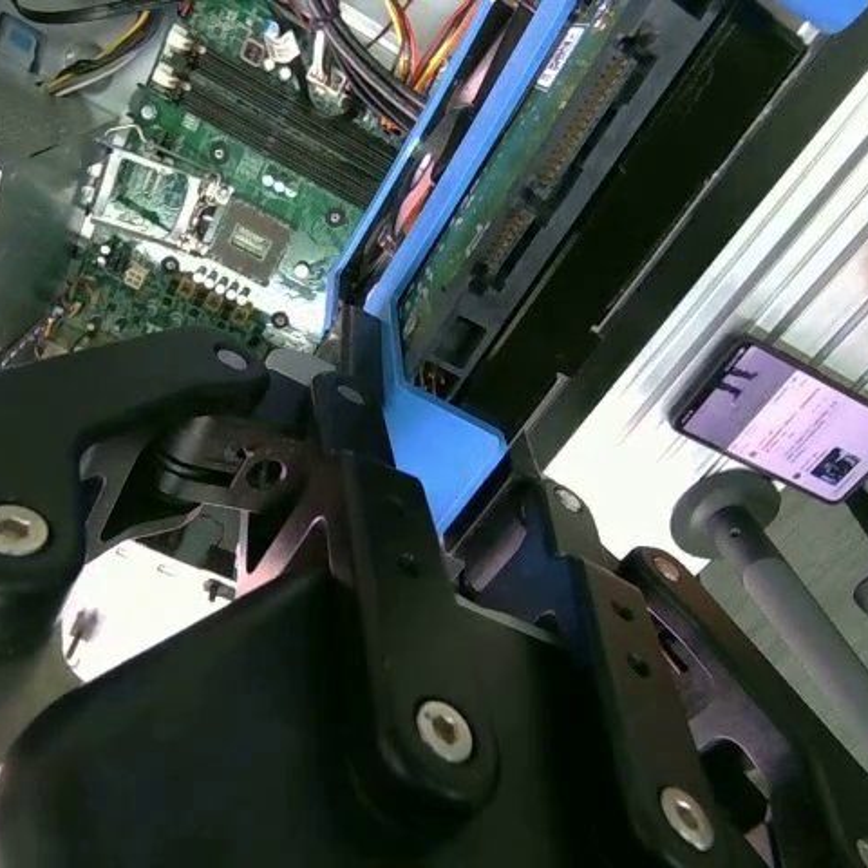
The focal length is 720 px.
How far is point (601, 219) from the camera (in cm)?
12.4
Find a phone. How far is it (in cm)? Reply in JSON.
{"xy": [767, 411], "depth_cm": 49.3}
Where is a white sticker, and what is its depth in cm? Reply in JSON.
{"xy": [561, 55], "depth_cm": 12.6}
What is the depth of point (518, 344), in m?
0.135
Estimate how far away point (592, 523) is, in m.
0.123
